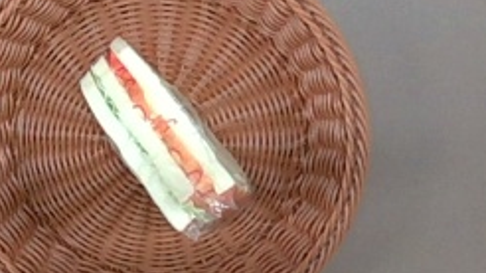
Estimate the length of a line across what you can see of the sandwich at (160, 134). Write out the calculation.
Physical size ≈ 5.4 cm
Opposite edges: (125, 163), (192, 110)
Size in the image = √((192 − 125)² + (163 − 110)²) = 85 px
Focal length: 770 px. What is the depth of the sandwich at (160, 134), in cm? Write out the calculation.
Distance = focal length × physical size / size in the image = 770 × 5.4 / 85 = 48.9 cm
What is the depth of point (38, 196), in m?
0.581
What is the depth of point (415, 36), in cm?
56.9
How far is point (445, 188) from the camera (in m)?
0.590
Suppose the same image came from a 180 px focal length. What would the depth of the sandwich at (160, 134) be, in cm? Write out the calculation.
Distance = focal length × physical size / size in the image = 180 × 5.4 / 85 = 11.4 cm
